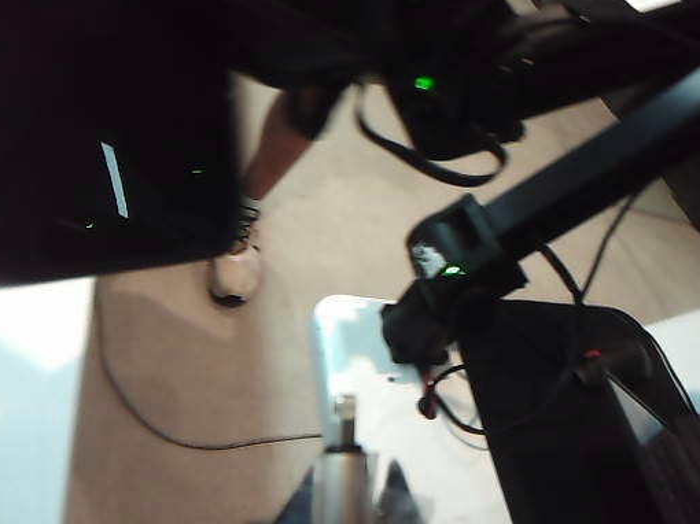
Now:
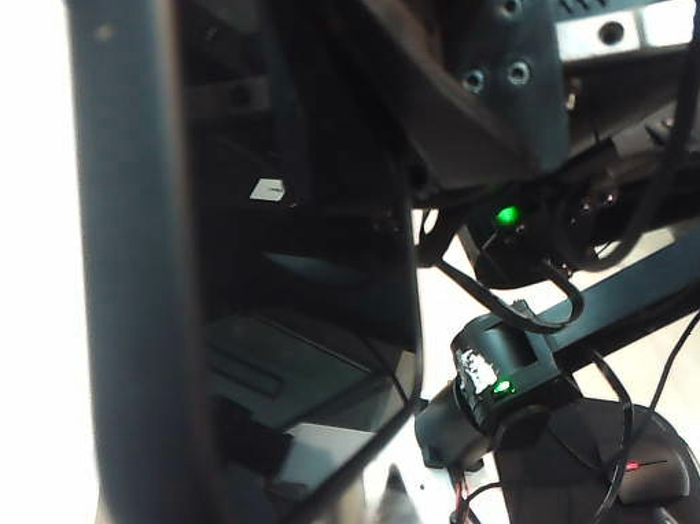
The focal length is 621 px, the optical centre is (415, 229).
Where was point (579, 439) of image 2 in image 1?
[543, 334]
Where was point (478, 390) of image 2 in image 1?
[428, 276]
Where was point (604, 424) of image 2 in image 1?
[568, 321]
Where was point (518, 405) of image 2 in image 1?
[465, 285]
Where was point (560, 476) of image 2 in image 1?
[524, 366]
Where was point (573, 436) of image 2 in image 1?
[536, 332]
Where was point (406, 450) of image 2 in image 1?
[374, 348]
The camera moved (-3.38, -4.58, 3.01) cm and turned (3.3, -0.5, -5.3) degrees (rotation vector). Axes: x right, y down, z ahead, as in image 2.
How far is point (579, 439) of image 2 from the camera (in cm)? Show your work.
Match in image 1: (543, 334)
Lens distortion: small
With the camera's turn undone = (543, 334) rotated by (-3.3, 0.5, 5.3) degrees = (538, 383)
Disparity in y = 383 - 439 = -56 px
Pixels from centre = 383 - 229 = 154 px
Depth = (focal length * move down - pixels from centre * move ahead) / disparity = (621 * (-4.58) - 154 * 3.01) / (-56) = (-2844.18 - 463.54) / (-56) = -3307.72 / (-56) = 59.1 cm
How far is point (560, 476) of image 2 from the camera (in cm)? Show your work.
Match in image 1: (524, 366)
Lens distortion: small
With the camera's turn undone = (524, 366) rotated by (-3.3, 0.5, 5.3) degrees = (516, 414)
Disparity in y = 414 - 476 = -62 px
Pixels from centre = 414 - 229 = 185 px
Depth = (focal length * move down - pixels from centre * move ahead) / disparity = (621 * (-4.58) - 185 * 3.01) / (-62) = (-2844.18 - 556.85) / (-62) = -3401.03 / (-62) = 54.9 cm
